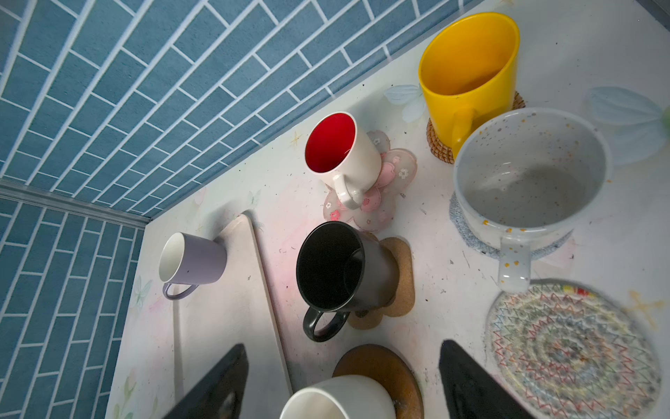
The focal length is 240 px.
Is the red-lined mug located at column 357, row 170 less than 5 cm in width? Return JSON.
=> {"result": false}
Is the yellow cup located at column 468, row 60 found to the left or right of the red-inside cup located at column 331, row 138 in this wrist-cam image? Return JSON.
=> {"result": "right"}
To reach the yellow cup located at column 468, row 60, which way would the red-lined mug need to slide across the image, right or left? Return JSON.
=> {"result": "right"}
From the yellow cup located at column 468, row 60, which vertical direction in the image leads to the pink flower coaster located at column 373, row 217? Say up or down. Return JSON.
=> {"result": "down"}
In the image, to move the yellow cup located at column 468, row 60 to the red-lined mug, is the direction down or up? Return JSON.
=> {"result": "down"}
Tell me the move, in the camera's own directions (left/right, up/down, forward/back), that brings the pink flower coaster located at column 373, row 217 to where the red-inside cup located at column 331, row 138 is. I need it in centimeters. Count right and up and forward as positive. Return JSON.
=> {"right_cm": -6.0, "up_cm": 10.7, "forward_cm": 1.0}
